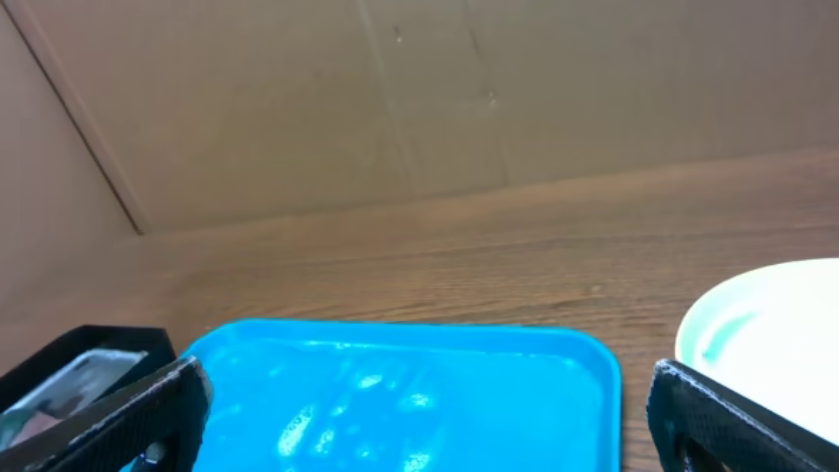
How much must you move, and which ways, to put your fingers on the blue plate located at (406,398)? A rough figure will do. Write numbers in words.
Answer:
Left two centimetres / down twenty centimetres / forward eighteen centimetres.
